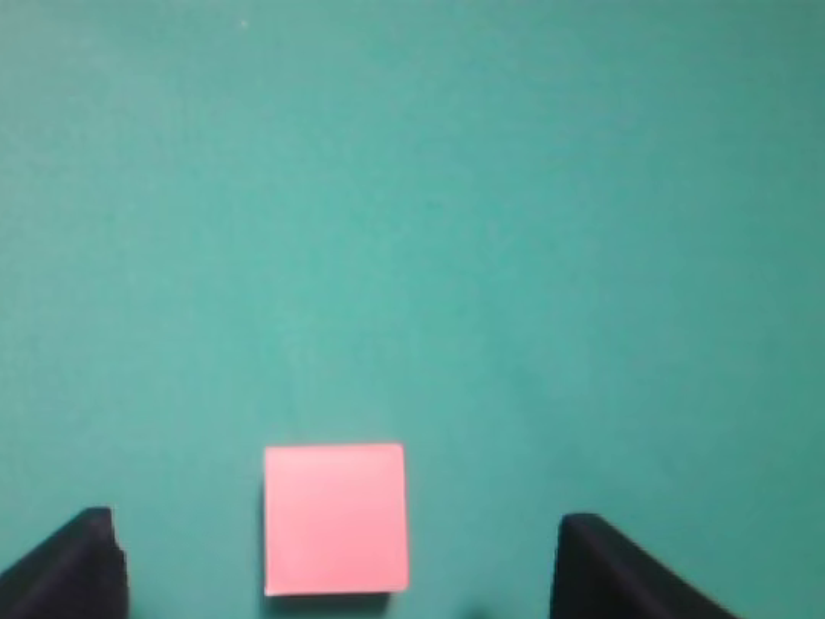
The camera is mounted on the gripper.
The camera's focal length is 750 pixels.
Q1. Before I do anything, I need to know how wide the block at (x=333, y=497) is. Report lengths in centimeters.
A1. 3.0 cm.

Q2. What's the depth of the block at (x=333, y=497) in this frame? Report lengths in centimeters.
A2. 15.8 cm.

